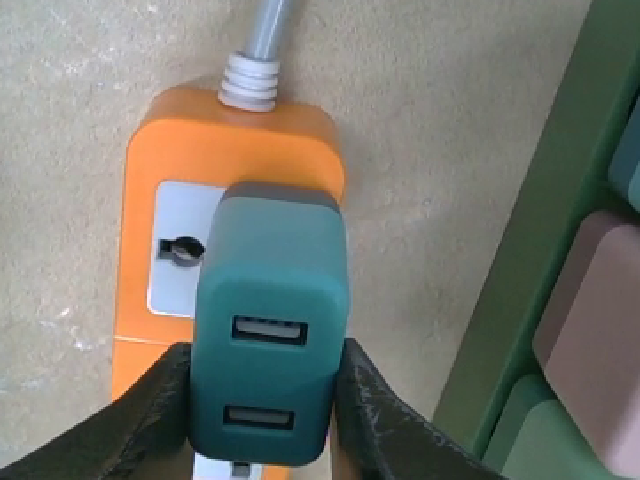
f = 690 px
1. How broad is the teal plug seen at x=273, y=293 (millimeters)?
approx. 25 mm
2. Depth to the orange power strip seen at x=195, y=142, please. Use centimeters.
approx. 14.8 cm
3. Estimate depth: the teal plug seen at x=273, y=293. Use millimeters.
approx. 112 mm
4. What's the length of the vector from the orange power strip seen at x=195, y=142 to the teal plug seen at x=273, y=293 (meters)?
approx. 0.050 m
